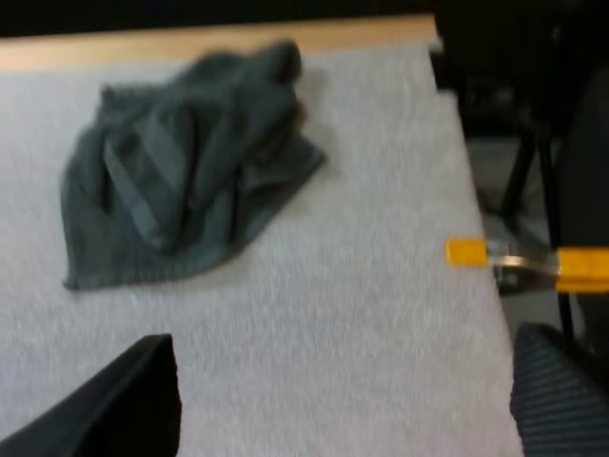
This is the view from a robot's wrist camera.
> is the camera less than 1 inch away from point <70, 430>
no
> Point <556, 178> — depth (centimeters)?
115.9 centimeters
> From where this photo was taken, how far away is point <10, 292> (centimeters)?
51.5 centimeters
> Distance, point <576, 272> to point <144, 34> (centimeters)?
55.7 centimeters
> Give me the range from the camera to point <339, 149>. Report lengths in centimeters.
58.9 centimeters
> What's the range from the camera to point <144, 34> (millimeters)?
715 millimeters
